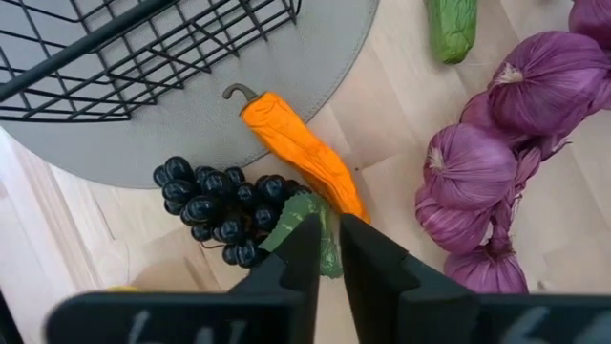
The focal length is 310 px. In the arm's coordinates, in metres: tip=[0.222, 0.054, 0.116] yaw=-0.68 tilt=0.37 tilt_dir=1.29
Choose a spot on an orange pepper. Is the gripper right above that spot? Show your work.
Orange pepper: pixel (300, 153)
Spot straight below the gripper: (343, 195)
Offset right in the picture ≈ -0.030 m
Offset up in the picture ≈ 0.029 m
Picture right, in the arm's axes = (cos(yaw), sin(yaw)) = (cos(-0.68), sin(-0.68)) = (0.778, -0.629)
Picture up, in the arm's axes = (-sin(yaw), cos(yaw)) = (0.629, 0.778)
Move = offset right · picture right + offset up · picture up = -0.030 · (0.778, -0.629) + 0.029 · (0.629, 0.778) = (-0.005, 0.041) m
New position = tip + move = (0.222, 0.054) + (-0.005, 0.041) = (0.217, 0.095) m
Length of the move = √((-0.005)² + 0.041²) = 0.041 m
Lined up (within 0.02 m)? 0.041 ≥ 0.02, so no
